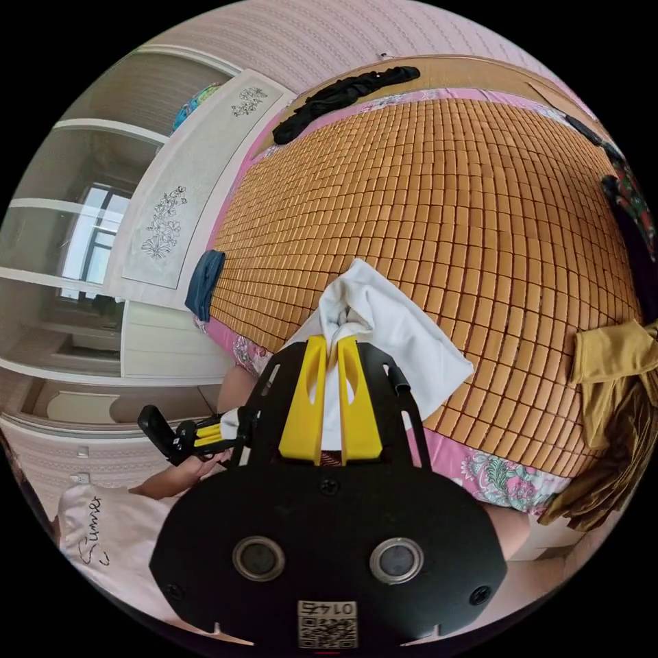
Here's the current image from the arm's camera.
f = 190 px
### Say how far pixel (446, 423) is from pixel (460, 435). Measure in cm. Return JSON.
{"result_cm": 2.6}

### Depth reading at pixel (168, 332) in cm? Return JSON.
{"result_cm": 90.3}

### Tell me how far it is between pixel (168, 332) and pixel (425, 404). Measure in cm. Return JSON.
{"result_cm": 130.1}

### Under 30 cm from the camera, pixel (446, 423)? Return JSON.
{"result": true}

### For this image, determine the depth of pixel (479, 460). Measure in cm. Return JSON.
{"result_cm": 17.3}

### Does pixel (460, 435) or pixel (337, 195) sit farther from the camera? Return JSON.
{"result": "pixel (337, 195)"}

